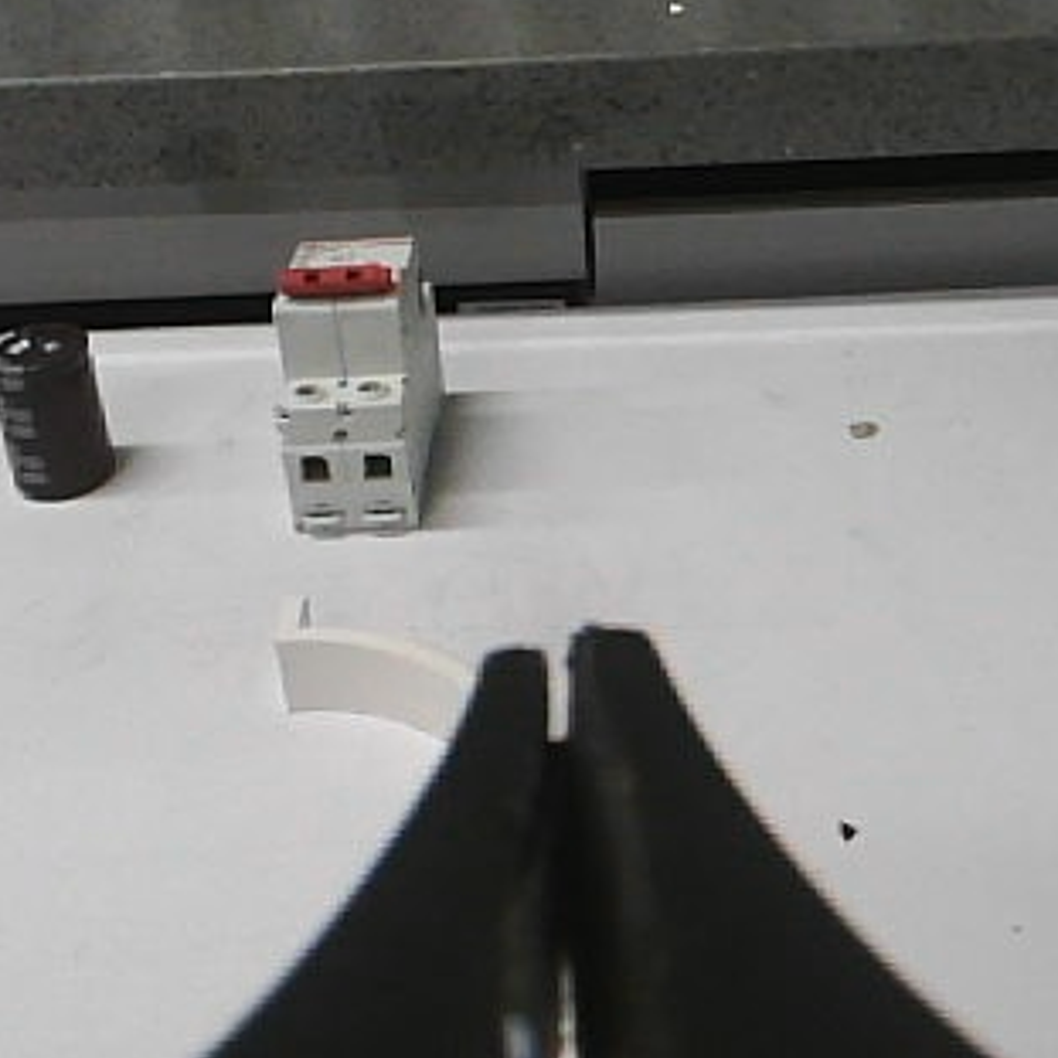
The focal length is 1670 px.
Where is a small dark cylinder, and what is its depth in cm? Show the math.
Location: (42, 382)
Opposite edges: (30, 329), (68, 498)
Span in pixels = √((68 − 30)² + (498 − 329)²) = 173 px
True span ≈ 5.2 cm
Distance = focal length × true span ÷ span in pixels = 1670 × 5.2 ÷ 173 = 50.2 cm
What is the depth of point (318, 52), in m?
0.556
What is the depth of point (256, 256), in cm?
58.3
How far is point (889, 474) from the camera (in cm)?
48.6
